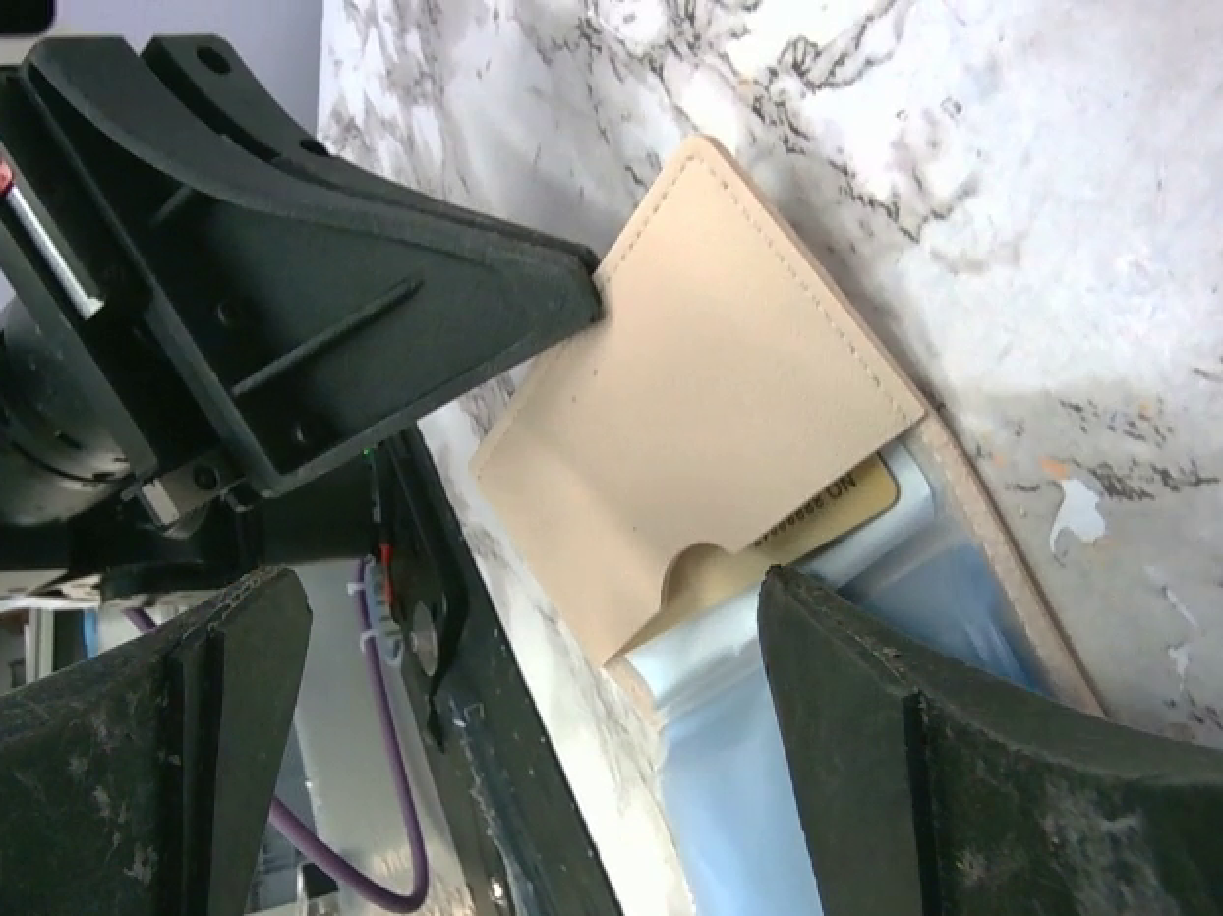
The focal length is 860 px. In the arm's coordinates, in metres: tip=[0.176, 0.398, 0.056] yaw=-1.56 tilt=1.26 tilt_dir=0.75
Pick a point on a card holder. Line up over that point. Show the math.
Card holder: at (691, 423)
Going straight down, the gripper lands at: (663, 569)
Error right in the image: about 0.009 m
Error up in the image: about 0.028 m
Image right, in the arm's axes = (cos(yaw), sin(yaw)) = (cos(-1.56), sin(-1.56)) = (0.011, -1.000)
Image up, in the arm's axes = (-sin(yaw), cos(yaw)) = (1.000, 0.011)
Move = error right * image right + error up * image up = 0.009 * (0.011, -1.000) + 0.028 * (1.000, 0.011) = (0.028, -0.009) m
New position = tip + move = (0.176, 0.398) + (0.028, -0.009) = (0.204, 0.389) m
Length of the move = sqrt(0.028^2 + (-0.009)^2) = 0.029 m
Lined up before moving (within 0.02 m)? 0.029 >= 0.02, so no
